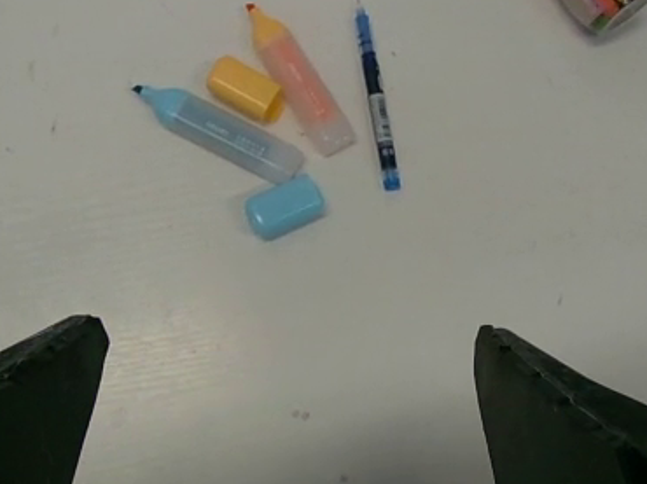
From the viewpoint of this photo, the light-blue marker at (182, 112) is 38.4cm away.
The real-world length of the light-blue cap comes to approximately 4.2cm.
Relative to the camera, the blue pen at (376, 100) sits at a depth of 40.4cm.
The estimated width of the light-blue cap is 2.5cm.
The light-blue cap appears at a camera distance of 37.4cm.
